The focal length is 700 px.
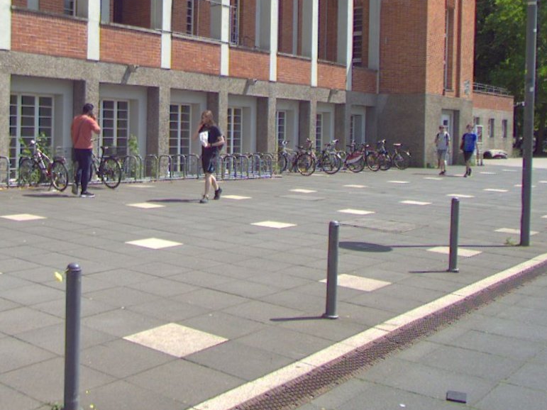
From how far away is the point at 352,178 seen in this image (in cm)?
2239

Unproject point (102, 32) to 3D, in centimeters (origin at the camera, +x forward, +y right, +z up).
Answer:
(1794, -445, 438)

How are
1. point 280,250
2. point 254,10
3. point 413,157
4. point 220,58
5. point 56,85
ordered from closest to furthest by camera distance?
point 280,250, point 56,85, point 220,58, point 254,10, point 413,157

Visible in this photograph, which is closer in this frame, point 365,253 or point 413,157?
point 365,253

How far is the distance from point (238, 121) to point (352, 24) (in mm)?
7927

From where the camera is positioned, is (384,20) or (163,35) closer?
(163,35)

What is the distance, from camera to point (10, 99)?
16189 mm

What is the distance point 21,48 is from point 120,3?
9.25m

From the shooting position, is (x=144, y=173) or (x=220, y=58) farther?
(x=220, y=58)

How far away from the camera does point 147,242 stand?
9.07 m

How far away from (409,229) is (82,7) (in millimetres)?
10407

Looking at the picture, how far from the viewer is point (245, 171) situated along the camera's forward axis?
2280 cm

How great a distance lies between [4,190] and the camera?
13869mm

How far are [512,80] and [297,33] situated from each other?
34.1 meters

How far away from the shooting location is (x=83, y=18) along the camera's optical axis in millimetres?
17220

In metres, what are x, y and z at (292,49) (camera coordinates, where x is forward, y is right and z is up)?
(31.06, 0.81, 6.51)

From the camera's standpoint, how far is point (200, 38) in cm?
2143

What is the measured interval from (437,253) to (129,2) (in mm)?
17691

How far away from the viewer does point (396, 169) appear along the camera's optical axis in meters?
29.2

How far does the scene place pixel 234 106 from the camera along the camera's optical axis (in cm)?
2476

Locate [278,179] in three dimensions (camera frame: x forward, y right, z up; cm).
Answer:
(2054, 8, 69)

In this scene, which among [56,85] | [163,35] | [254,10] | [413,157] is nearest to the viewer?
[56,85]

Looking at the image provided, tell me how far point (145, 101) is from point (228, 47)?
3.88 metres
